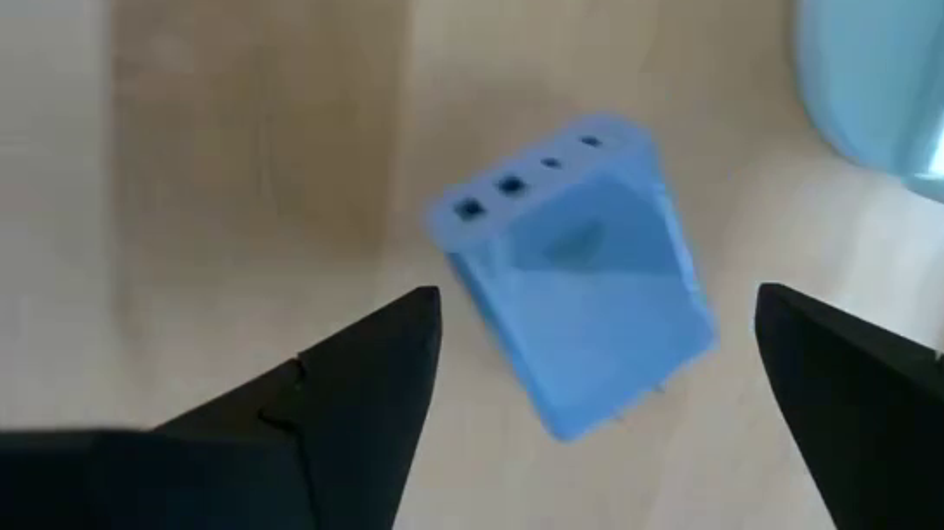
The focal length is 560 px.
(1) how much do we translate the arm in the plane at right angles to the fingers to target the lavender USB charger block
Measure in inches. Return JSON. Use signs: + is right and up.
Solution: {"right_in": -0.2, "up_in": 0.2}
